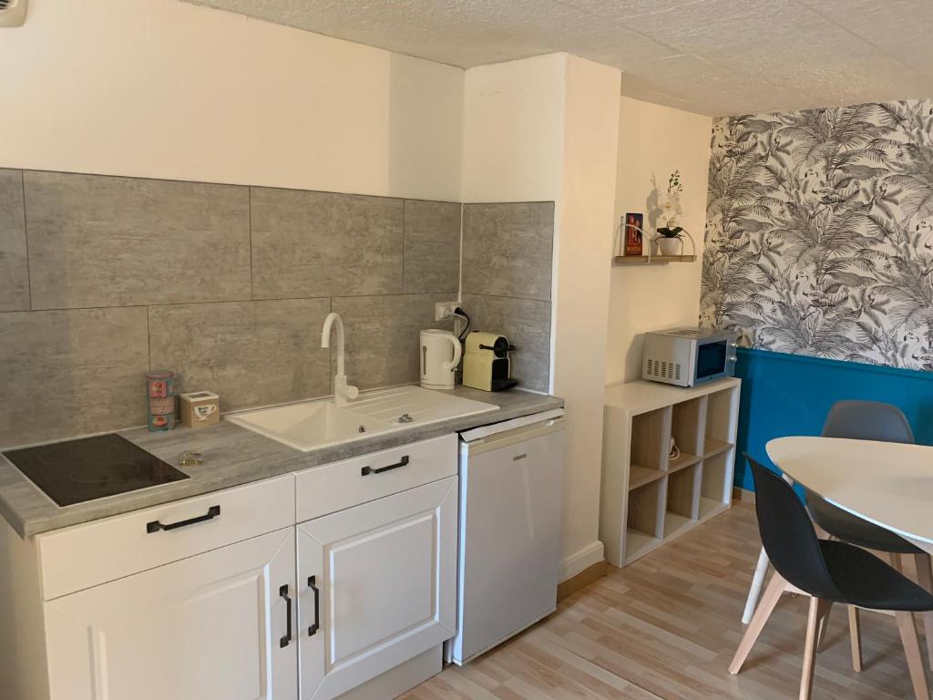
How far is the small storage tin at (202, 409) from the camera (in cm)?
235.2
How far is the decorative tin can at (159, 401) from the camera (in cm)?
226.4
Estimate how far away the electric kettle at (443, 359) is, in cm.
300.6
